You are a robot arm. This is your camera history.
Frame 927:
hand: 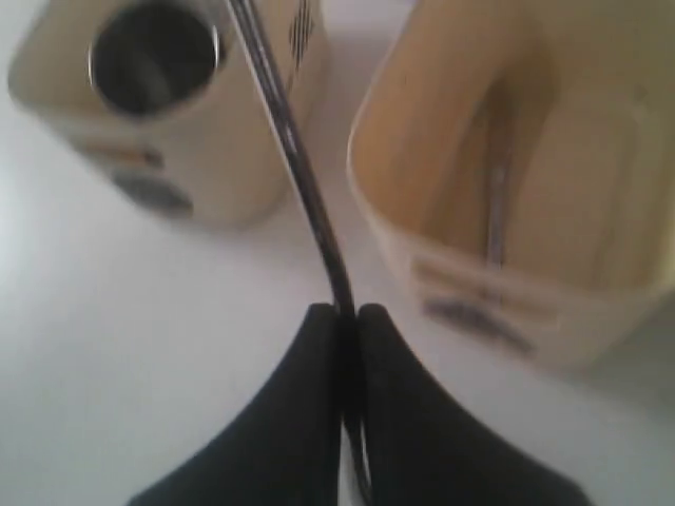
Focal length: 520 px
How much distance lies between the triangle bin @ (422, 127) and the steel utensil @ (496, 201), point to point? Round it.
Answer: About 4 inches.
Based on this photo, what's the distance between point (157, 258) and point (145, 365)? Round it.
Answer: About 4 inches.
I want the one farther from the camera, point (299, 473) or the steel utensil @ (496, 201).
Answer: The steel utensil @ (496, 201).
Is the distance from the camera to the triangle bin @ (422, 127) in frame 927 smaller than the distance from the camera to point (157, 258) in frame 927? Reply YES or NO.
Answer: YES.
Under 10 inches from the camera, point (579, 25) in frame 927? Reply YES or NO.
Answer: NO.
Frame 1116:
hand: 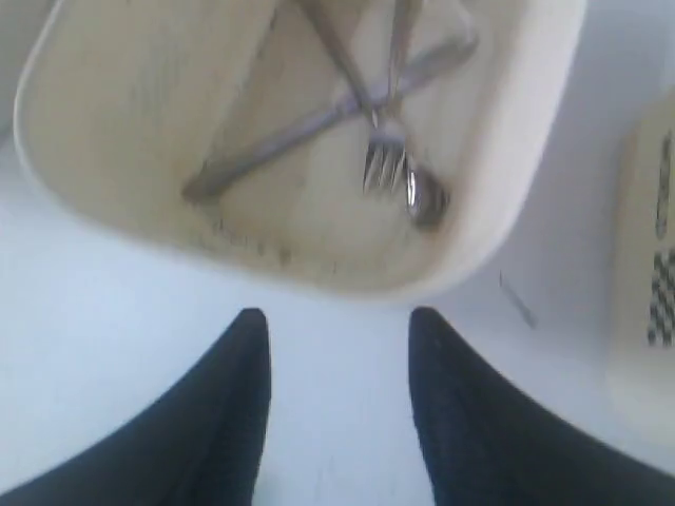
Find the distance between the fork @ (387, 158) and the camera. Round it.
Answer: About 13 inches.
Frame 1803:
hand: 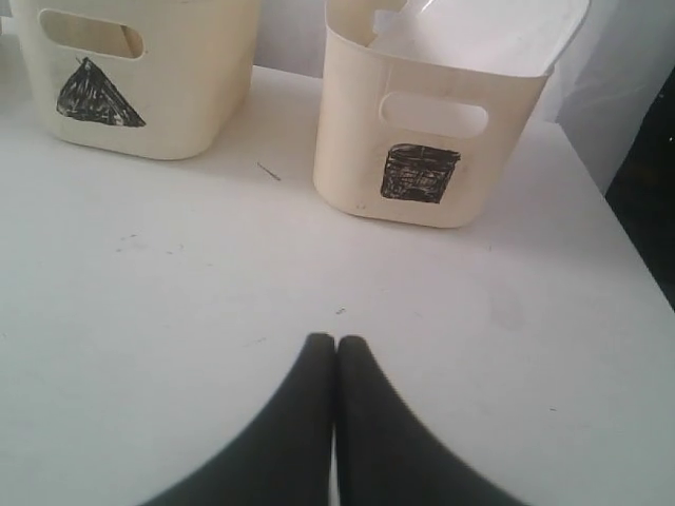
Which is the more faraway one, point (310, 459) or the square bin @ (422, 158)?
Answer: The square bin @ (422, 158).
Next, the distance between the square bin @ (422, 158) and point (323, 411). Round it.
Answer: About 14 inches.
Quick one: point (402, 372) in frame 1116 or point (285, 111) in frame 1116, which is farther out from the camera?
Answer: Point (285, 111) in frame 1116.
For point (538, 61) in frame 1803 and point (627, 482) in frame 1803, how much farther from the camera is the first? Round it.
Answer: About 4 inches.
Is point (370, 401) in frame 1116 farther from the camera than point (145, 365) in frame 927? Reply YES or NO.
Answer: NO.
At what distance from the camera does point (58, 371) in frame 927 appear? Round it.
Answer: About 17 inches.
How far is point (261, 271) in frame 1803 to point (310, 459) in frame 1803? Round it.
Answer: About 13 inches.
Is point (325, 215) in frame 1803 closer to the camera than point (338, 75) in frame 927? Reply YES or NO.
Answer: YES.
